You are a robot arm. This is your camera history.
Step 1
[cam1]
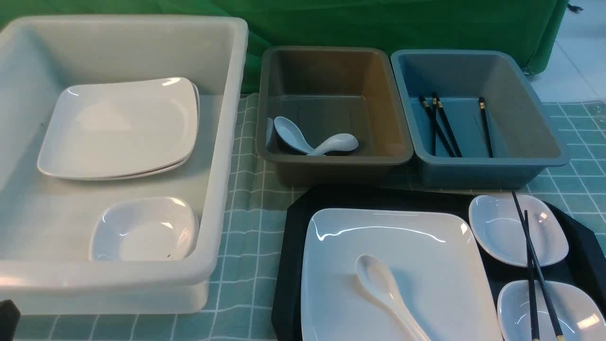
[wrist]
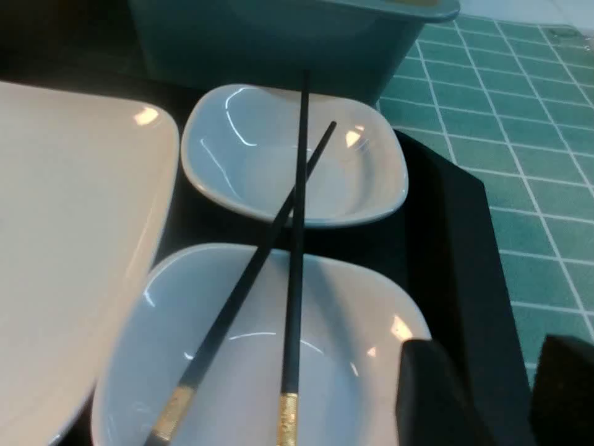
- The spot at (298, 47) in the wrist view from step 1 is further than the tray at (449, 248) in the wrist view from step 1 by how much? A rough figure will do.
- about 8 centimeters
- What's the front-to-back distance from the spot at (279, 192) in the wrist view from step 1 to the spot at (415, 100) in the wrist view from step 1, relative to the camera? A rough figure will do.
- about 12 centimeters
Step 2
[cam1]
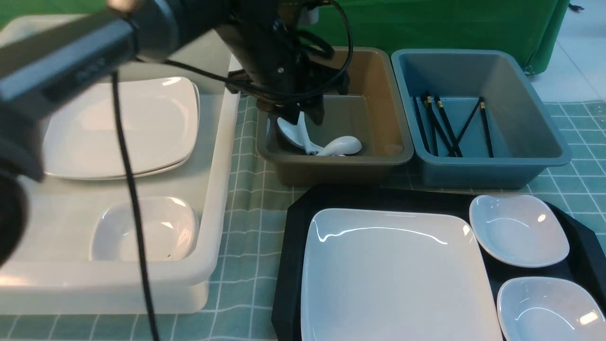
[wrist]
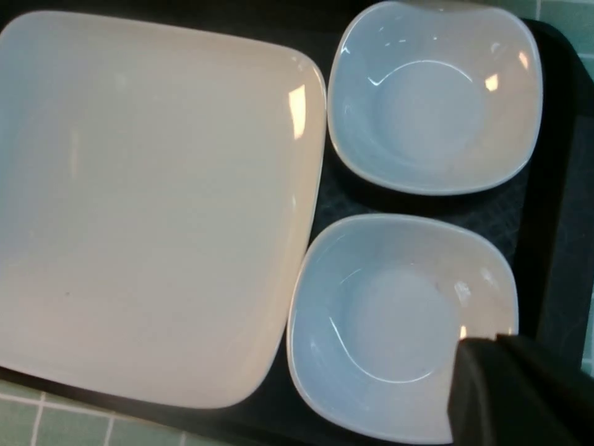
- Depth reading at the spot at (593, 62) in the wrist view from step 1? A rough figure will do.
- about 55 centimeters
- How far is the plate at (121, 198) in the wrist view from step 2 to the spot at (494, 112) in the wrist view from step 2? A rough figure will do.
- about 25 centimeters
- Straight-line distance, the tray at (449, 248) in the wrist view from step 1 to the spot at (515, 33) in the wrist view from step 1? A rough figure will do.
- about 39 centimeters
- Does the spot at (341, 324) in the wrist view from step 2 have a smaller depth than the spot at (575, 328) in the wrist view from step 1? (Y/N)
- N
